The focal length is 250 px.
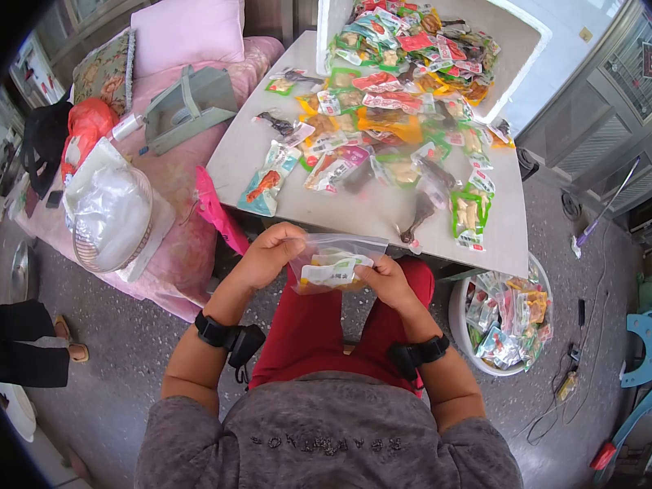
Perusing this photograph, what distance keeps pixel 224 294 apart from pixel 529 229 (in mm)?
1382

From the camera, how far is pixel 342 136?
1.621ft

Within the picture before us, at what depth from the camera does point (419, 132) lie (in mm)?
515

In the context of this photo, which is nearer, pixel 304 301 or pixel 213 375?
pixel 213 375

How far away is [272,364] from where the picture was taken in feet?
1.459

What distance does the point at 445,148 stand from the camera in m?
0.521

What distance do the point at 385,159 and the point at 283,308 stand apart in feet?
1.221

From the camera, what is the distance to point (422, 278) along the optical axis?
505mm

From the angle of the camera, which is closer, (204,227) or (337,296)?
(337,296)

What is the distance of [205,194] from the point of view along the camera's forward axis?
478 mm

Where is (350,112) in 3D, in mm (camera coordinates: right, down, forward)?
(53, -318, 538)

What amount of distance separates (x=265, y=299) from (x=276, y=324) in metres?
0.431

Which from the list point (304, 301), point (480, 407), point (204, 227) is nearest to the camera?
point (480, 407)

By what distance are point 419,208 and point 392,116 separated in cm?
22.4

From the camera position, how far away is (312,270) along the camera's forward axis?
0.347m

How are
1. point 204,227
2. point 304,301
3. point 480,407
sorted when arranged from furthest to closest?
point 204,227
point 304,301
point 480,407

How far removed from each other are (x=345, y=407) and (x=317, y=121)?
1.784 ft

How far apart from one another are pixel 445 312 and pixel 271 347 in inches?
27.67

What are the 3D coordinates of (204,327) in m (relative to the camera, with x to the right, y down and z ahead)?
(-0.165, 0.110, 0.293)

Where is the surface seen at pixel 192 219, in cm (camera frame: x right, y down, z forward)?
(-33.8, -6.3, 56.2)

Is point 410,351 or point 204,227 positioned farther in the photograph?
point 204,227

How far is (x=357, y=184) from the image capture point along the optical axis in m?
0.486

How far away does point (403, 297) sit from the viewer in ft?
1.156
